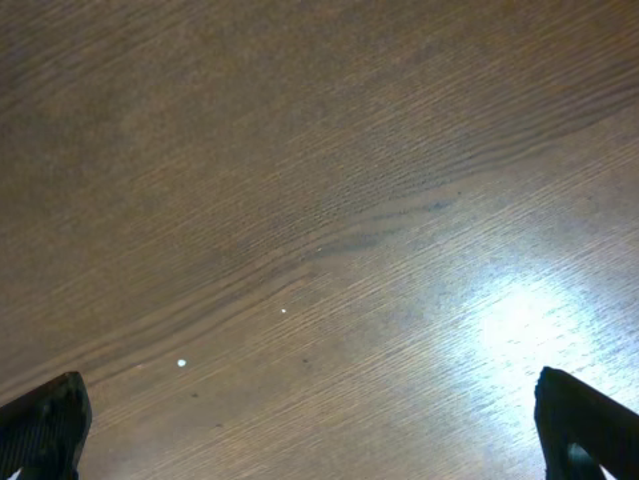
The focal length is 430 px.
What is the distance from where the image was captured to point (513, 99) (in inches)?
10.78

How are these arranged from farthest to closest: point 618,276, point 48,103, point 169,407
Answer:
1. point 618,276
2. point 169,407
3. point 48,103

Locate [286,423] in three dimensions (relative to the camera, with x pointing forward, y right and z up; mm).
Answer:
(292, -22, -124)

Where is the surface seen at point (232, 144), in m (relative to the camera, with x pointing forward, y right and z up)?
(0.260, -0.053, 0.058)

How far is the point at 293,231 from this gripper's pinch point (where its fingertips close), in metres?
0.182

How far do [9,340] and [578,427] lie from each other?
305 millimetres

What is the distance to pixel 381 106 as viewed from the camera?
10.47 inches

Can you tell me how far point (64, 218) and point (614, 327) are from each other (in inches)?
14.57

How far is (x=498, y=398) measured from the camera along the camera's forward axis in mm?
306

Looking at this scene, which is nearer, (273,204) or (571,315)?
(273,204)

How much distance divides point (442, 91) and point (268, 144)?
0.112 m

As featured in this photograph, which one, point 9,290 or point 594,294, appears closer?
point 9,290

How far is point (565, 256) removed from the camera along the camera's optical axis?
0.965 feet

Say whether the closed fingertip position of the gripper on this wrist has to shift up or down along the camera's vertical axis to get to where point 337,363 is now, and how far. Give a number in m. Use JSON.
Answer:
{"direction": "down", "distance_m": 0.047}

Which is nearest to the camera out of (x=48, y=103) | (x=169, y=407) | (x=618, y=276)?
(x=48, y=103)

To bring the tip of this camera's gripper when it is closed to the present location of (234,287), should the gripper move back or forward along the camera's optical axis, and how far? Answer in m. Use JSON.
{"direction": "forward", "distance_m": 0.178}

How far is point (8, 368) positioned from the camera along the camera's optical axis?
0.265 m

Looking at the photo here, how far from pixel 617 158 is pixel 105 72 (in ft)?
1.061

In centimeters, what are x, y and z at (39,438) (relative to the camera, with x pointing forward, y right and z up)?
(7.5, -5.1, -3.6)

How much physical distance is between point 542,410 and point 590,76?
0.260 m

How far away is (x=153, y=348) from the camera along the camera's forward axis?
273 millimetres

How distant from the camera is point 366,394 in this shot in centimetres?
29.5

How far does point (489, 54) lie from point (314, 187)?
5.29 inches

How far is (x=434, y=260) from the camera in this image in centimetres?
28.5

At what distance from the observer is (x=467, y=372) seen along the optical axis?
0.300 meters

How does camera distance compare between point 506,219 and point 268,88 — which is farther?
point 506,219

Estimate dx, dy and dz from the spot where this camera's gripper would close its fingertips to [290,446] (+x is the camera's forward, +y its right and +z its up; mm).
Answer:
(200, -15, -106)
